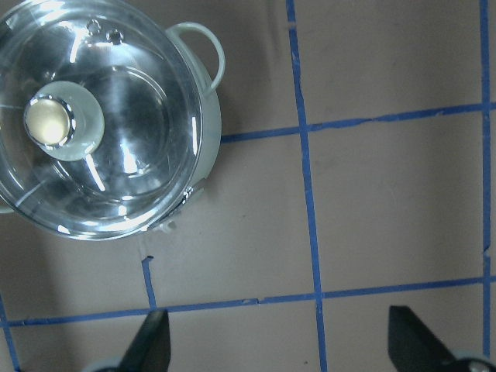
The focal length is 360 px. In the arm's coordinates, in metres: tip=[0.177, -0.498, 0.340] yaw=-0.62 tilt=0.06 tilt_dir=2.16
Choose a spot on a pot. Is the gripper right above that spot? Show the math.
Pot: at (203, 139)
Spot straight below the gripper: (272, 205)
Gap right in the image: about -0.069 m
Gap up in the image: about 0.087 m
Image right, in the arm's axes = (cos(yaw), sin(yaw)) = (cos(-0.62), sin(-0.62)) = (0.814, -0.581)
Image up, in the arm's axes = (-sin(yaw), cos(yaw)) = (0.581, 0.814)
Move = gap right * image right + gap up * image up = -0.069 * (0.814, -0.581) + 0.087 * (0.581, 0.814) = (-0.006, 0.111) m
Goal = tip + move = (0.177, -0.498) + (-0.006, 0.111) = (0.171, -0.387) m
Distance to move = sqrt((-0.006)^2 + 0.111^2) = 0.111 m
Lined up (within 0.02 m)? 0.111 >= 0.02, so no
